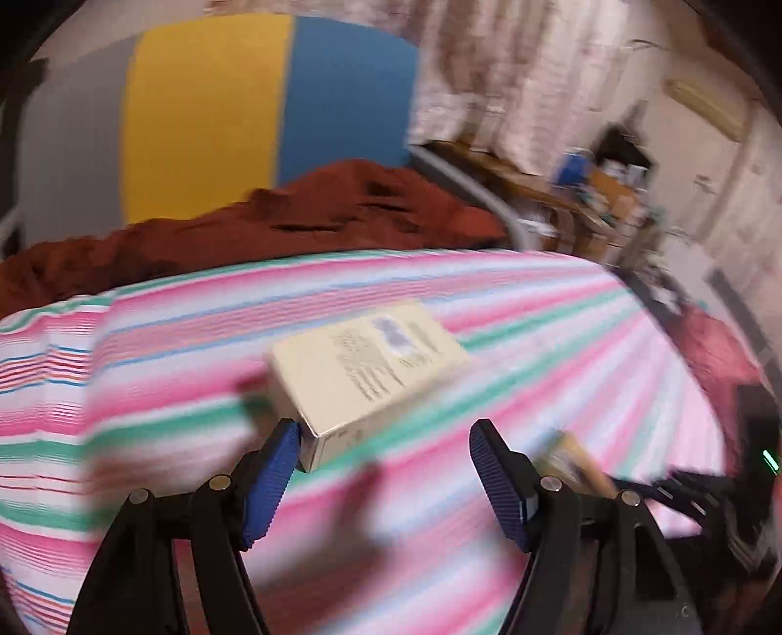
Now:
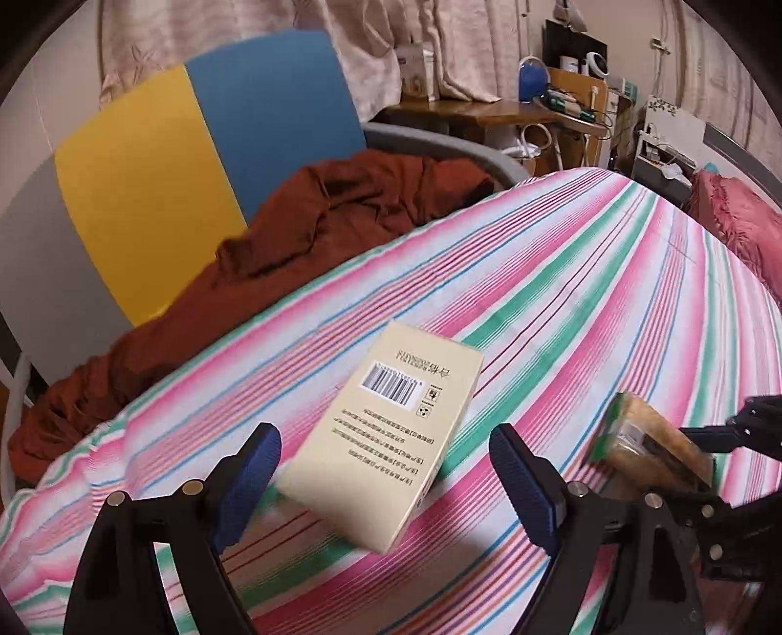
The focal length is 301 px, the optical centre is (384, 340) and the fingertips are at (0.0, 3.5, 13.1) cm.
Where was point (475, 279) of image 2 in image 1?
[471, 304]
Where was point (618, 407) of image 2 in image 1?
[560, 440]
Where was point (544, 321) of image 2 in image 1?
[516, 355]
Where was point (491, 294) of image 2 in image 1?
[479, 320]
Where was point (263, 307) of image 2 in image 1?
[284, 256]
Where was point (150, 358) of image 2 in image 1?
[167, 252]
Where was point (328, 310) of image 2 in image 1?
[346, 279]
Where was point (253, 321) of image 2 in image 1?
[274, 262]
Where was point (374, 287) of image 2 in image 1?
[389, 278]
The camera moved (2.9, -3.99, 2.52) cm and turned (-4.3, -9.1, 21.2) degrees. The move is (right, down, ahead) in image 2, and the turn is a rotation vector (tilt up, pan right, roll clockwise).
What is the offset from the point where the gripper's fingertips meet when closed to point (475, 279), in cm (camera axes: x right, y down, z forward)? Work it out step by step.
Same point in image 1: (471, 304)
Lens distortion: small
Without the rotation = (471, 304) rotated by (4.3, 9.1, -21.2) degrees = (501, 238)
Parallax in y = 238 - 279 = -41 px
Pixels from centre = 238 - 340 = -102 px
Depth = (focal length · move down - pixels from centre · move ahead) / parallax = (301 · (-3.99) - (-102) · 2.52) / (-41) = (-1200.99 - (-257.04)) / (-41) = -943.95 / (-41) = 23.0 cm
Right of the camera ≈ 7.3 cm
Down from the camera ≈ -5.0 cm
Offset = (right, down, depth) - fingertips = (7.3, -5.0, 23.0) - (0.0, 3.5, 13.1) = (7.3, -8.5, 9.9) cm
Between the fingers? no
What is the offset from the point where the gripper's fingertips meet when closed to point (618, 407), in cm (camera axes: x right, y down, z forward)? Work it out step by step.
Same point in image 1: (560, 440)
Lens distortion: too large to triangulate
Depth by eye ≈ 13.8 cm
Right of the camera ≈ 14.1 cm
Down from the camera ≈ 4.0 cm
Offset = (right, down, depth) - fingertips = (14.1, 4.0, 13.8) - (0.0, 3.5, 13.1) = (14.1, 0.5, 0.7) cm
Between the fingers? no
